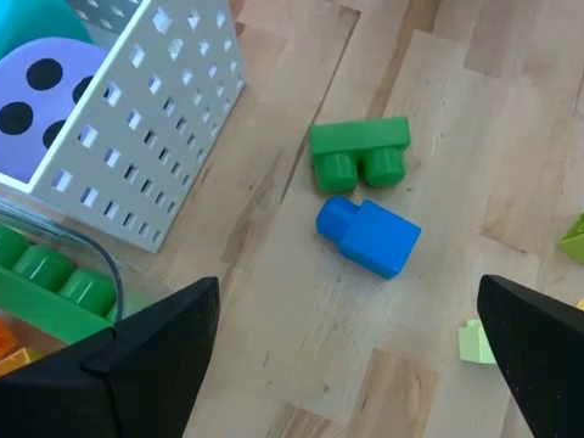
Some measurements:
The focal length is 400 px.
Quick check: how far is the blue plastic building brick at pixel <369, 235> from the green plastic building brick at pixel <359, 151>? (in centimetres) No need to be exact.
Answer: approx 5 centimetres
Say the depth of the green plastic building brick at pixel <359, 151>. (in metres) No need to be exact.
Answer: It's roughly 0.24 metres from the lens.
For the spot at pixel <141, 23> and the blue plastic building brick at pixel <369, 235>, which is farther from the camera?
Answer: The blue plastic building brick at pixel <369, 235> lies farther out.
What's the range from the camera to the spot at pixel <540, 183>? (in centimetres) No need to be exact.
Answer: About 26 centimetres.
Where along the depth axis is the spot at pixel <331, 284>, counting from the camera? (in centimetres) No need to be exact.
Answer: It's about 25 centimetres away.
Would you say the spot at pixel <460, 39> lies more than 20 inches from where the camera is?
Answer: No.
